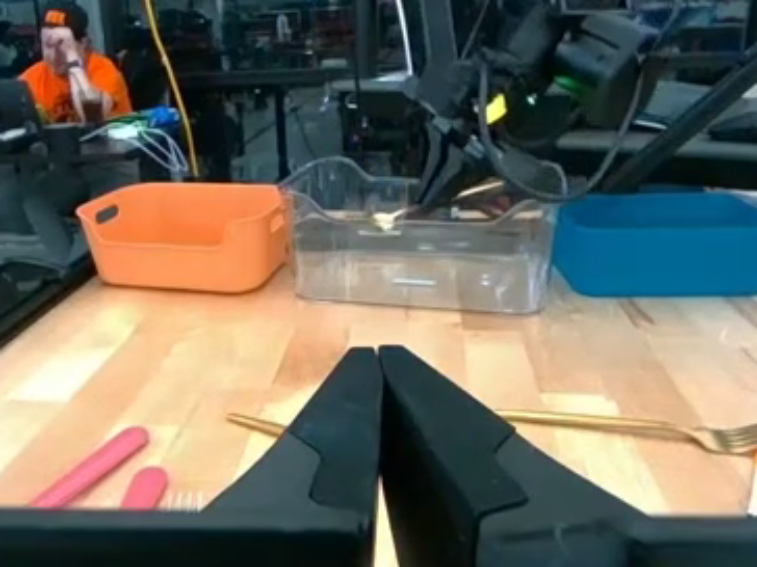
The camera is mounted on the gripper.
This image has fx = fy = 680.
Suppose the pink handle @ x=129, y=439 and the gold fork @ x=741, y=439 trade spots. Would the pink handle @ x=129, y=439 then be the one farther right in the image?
yes
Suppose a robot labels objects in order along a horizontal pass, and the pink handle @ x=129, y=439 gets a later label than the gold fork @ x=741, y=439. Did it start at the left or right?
right
